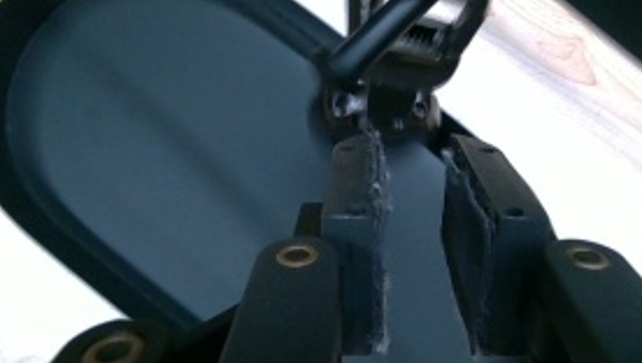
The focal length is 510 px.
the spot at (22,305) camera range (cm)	25.5
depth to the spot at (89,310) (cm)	25.3
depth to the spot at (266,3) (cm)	26.0
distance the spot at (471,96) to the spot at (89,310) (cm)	21.6
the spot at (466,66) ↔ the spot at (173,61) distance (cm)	15.3
